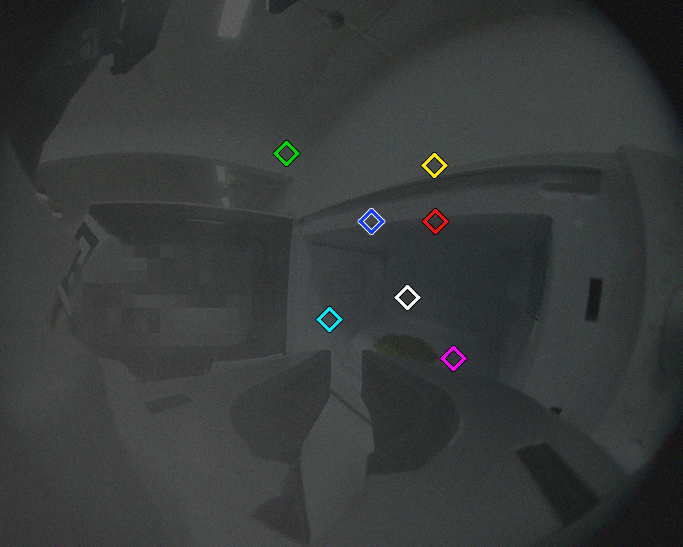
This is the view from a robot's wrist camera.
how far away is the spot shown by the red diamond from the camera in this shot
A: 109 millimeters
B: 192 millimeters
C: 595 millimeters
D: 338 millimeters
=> A: 109 millimeters
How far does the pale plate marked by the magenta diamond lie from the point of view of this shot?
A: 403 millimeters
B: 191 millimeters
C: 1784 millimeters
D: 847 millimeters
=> B: 191 millimeters
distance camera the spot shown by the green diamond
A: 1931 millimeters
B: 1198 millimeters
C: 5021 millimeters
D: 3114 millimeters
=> A: 1931 millimeters
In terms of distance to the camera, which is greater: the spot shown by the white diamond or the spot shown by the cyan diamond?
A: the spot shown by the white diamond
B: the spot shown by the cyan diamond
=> A: the spot shown by the white diamond
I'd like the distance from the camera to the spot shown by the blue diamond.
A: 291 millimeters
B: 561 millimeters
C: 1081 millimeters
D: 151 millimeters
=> D: 151 millimeters
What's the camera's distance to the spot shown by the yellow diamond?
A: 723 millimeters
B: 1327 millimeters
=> A: 723 millimeters
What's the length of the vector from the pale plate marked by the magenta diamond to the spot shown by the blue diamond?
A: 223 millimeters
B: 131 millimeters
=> A: 223 millimeters
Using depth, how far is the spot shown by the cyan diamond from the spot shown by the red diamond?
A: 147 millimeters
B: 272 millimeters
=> B: 272 millimeters
